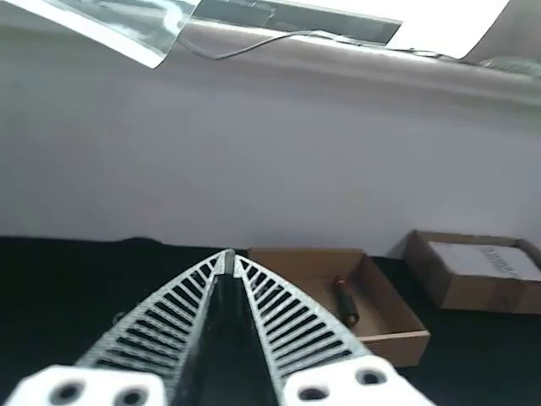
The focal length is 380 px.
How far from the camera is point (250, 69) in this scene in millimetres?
424

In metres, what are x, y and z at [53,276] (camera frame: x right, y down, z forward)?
(-0.220, 0.081, 0.405)

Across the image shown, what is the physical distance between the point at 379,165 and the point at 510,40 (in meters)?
0.226

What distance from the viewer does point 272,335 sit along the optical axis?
0.089m

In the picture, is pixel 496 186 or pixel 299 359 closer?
pixel 299 359

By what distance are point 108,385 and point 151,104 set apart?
39.1 cm

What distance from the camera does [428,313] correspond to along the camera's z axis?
473 millimetres

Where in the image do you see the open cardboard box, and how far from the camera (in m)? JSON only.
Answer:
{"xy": [393, 342], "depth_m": 0.372}

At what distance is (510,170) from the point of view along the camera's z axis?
523mm

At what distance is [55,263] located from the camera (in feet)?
1.396

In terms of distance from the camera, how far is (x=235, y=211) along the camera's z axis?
49.4 centimetres

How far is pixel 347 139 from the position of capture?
1.569 ft

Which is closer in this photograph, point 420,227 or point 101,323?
point 101,323

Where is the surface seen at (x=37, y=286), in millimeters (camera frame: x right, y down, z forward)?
(-226, 88, 386)

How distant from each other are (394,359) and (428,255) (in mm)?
181

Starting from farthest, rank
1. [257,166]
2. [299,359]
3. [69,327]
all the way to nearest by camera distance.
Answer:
[257,166]
[69,327]
[299,359]

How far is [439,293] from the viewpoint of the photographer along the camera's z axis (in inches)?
19.12

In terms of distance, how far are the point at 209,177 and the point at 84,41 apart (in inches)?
7.57
